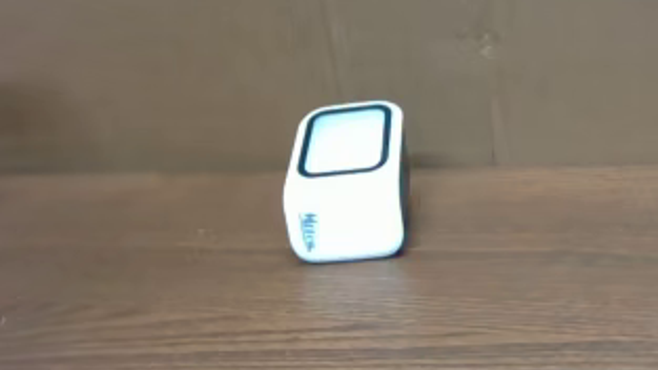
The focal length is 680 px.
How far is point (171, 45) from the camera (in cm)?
71.6
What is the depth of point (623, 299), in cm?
43.1
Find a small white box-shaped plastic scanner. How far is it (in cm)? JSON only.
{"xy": [347, 160], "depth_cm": 52.9}
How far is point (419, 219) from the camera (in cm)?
57.5
